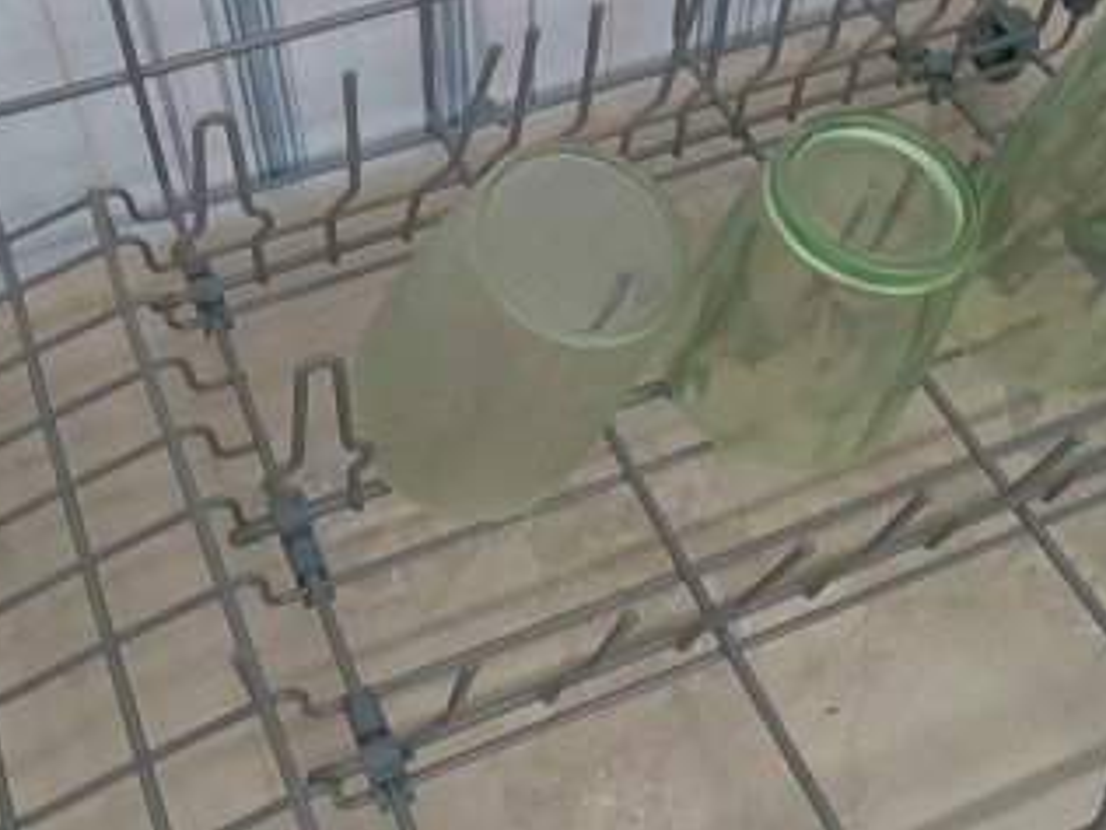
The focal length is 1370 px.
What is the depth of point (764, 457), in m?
0.43
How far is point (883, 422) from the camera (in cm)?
42.7
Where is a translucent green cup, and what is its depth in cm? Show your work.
Position in the image: (498, 351)
Edge pixels: (413, 260), (622, 400)
Apparent size = √((622 − 413)² + (400 − 260)²) = 252 px
Physical size ≈ 6.8 cm
Depth = focal length × physical size / apparent size = 1370 × 6.8 / 252 = 37.0 cm
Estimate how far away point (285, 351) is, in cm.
51.9
